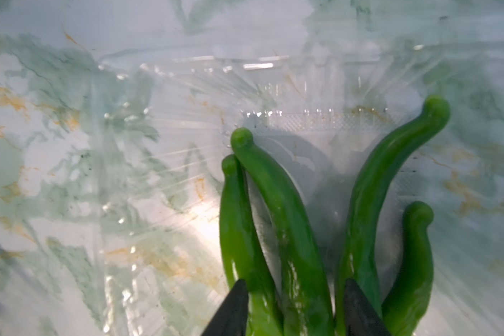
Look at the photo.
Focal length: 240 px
Prompt: Where does the small green pepper at pixel (395, 148) sit relative to the end effector, in its frame, along all three axes, in cm?
Response: right by 5, up by 4, forward by 4

